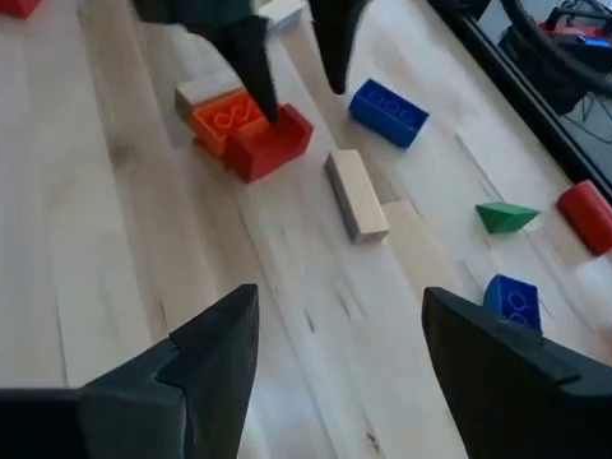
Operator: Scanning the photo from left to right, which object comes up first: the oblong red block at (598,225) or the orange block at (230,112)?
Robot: The orange block.
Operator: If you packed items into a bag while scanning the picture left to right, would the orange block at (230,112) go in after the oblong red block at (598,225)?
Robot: No.
